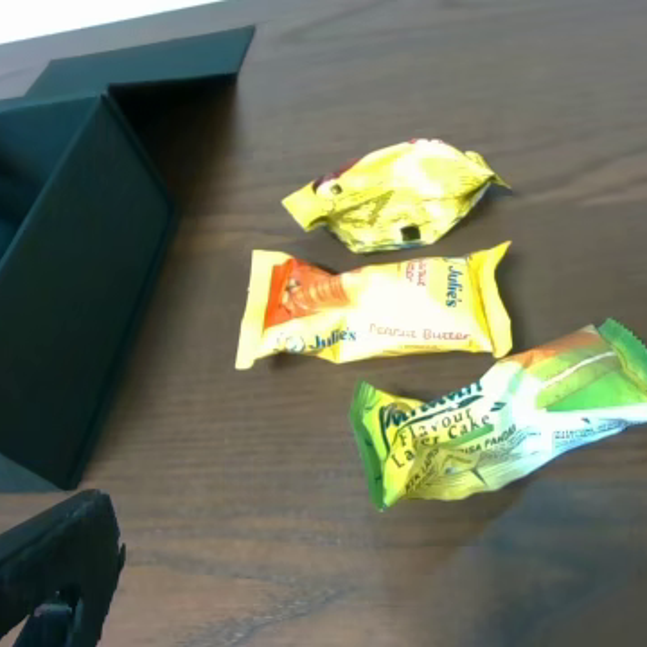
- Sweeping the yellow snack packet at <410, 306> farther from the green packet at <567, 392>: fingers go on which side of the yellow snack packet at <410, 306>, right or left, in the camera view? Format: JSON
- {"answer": "right"}
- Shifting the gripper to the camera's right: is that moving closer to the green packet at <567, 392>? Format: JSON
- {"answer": "yes"}
